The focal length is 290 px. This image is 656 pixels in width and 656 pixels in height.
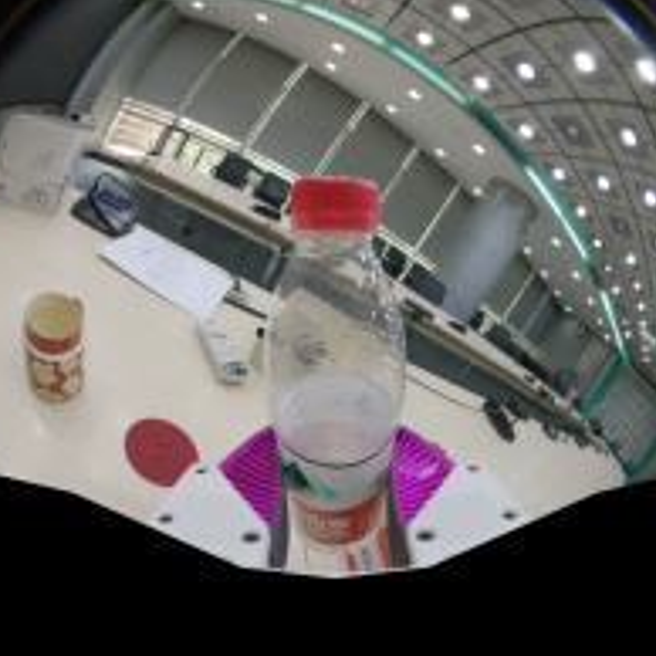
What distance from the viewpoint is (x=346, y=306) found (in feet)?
0.281

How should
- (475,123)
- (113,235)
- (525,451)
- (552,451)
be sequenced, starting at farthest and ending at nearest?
(475,123)
(552,451)
(525,451)
(113,235)

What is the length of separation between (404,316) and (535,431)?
1.165 m

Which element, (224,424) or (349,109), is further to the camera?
(349,109)

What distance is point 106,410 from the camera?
25.5 centimetres

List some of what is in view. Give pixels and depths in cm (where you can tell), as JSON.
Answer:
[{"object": "clear plastic water bottle", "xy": [336, 356]}, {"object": "cream table", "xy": [92, 407]}, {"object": "dark red round coaster", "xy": [167, 451], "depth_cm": 27.3}, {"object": "small jar-like cup", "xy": [55, 346]}]

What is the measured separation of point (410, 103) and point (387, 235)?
2817 millimetres

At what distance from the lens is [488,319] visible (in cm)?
663.1

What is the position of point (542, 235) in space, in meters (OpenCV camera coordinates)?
(3.928, -1.639, 4.133)

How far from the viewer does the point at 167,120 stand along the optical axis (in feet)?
11.034

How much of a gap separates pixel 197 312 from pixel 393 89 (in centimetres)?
424.2

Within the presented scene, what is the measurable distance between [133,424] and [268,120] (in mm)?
5108

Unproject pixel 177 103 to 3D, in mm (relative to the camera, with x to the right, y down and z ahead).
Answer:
(-2521, -3599, 3233)

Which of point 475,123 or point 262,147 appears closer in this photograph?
point 475,123

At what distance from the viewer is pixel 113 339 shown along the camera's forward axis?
0.342 meters

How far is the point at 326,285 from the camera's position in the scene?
0.280 feet

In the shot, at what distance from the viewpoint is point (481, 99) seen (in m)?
2.011

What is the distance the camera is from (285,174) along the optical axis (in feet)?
14.821
